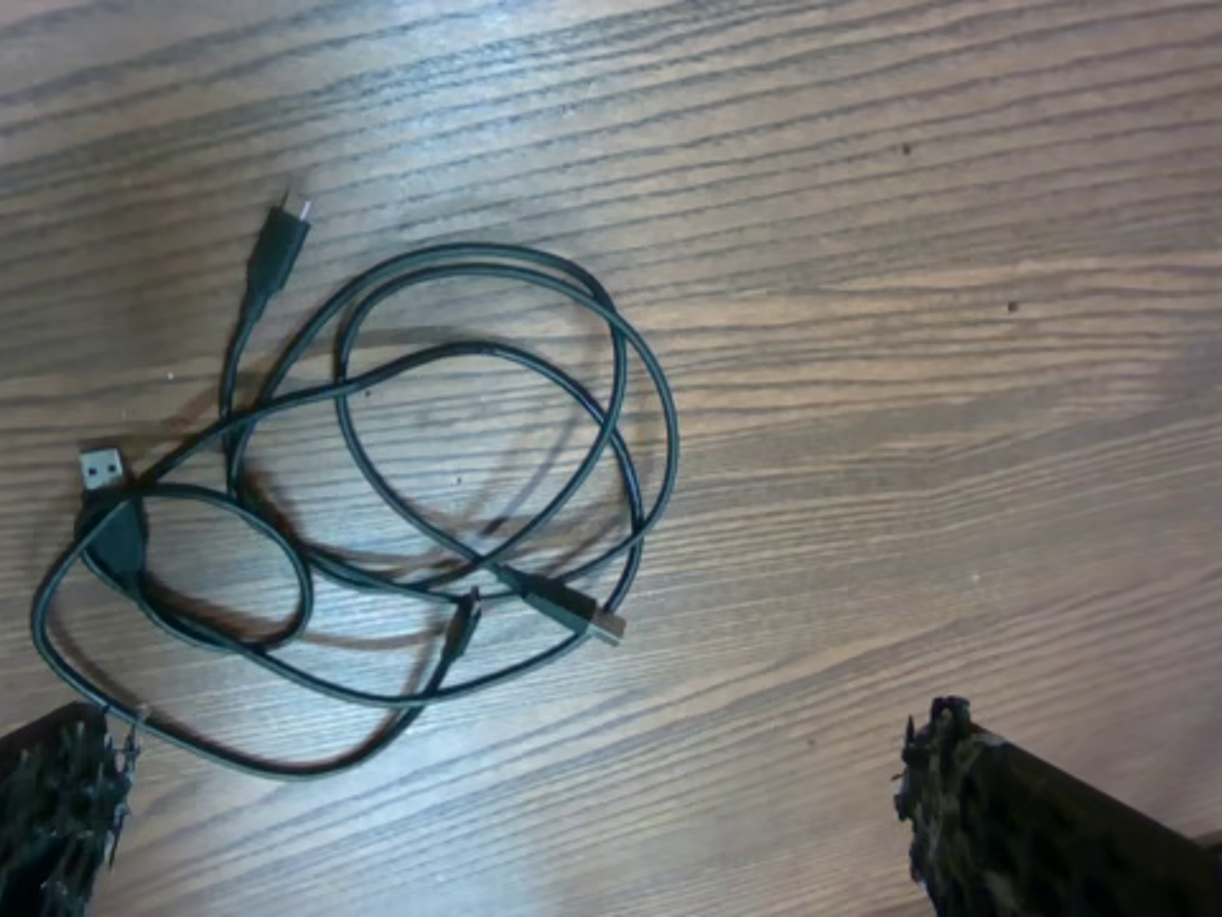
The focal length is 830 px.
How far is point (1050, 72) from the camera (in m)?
0.292
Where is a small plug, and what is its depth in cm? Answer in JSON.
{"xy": [548, 594], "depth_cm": 29.4}
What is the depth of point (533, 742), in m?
0.349
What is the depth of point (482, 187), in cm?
26.3
